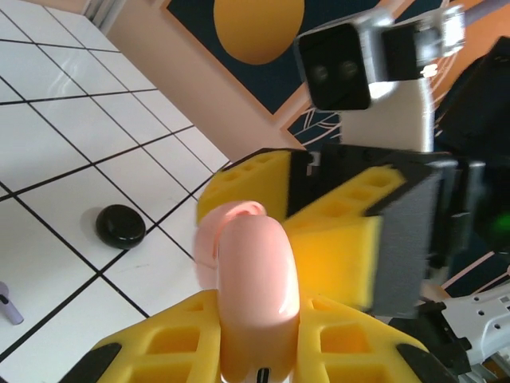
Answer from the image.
Prompt: Dragging the black case seen at x=120, y=226 to the right in the image: away from the centre or toward the centre?
Response: toward the centre

Prompt: If the black case seen at x=120, y=226 were nudged away from the picture's centre line, which way would it travel, right or left?
Response: left

